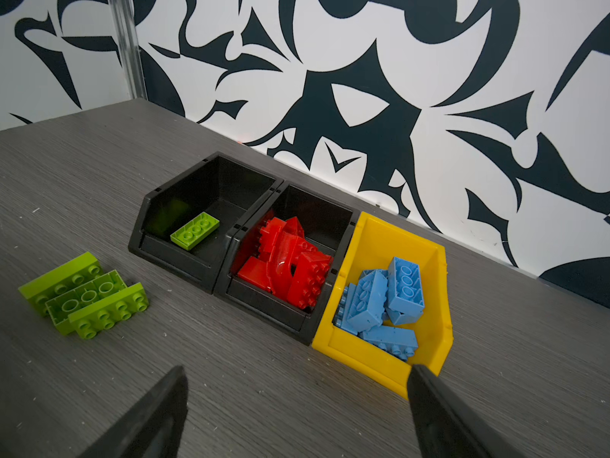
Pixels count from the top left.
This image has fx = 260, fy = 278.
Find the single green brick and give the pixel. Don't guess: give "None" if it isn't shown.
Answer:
(194,229)
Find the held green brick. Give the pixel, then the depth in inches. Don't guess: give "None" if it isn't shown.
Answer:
None
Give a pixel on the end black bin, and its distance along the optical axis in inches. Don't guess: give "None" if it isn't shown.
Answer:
(140,234), 12.1 inches
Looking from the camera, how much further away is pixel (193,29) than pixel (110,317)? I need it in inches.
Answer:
11.7
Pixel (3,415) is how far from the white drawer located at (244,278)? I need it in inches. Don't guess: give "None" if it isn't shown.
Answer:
None
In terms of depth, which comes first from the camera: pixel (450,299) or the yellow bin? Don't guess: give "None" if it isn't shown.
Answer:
yellow bin
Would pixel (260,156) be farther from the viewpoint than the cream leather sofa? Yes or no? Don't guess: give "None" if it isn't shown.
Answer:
None
